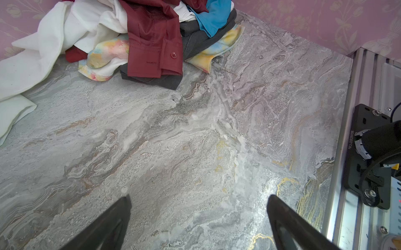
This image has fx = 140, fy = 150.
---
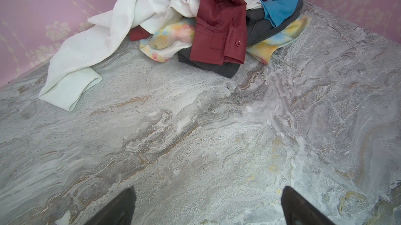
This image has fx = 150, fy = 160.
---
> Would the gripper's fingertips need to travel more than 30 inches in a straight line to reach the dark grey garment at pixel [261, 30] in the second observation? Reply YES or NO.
NO.
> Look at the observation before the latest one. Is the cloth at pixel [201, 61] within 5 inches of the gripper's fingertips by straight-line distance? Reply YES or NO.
NO.
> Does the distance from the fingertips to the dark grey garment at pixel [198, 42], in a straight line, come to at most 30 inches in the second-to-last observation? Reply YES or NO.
YES.
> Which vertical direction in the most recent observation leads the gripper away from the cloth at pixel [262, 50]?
down
